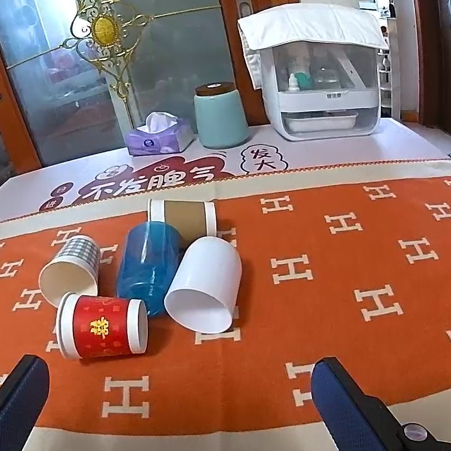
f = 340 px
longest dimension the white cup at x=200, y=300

~4.0 in

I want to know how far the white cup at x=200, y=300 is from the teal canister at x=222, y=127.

~20.0 in

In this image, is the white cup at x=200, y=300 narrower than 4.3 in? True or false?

true

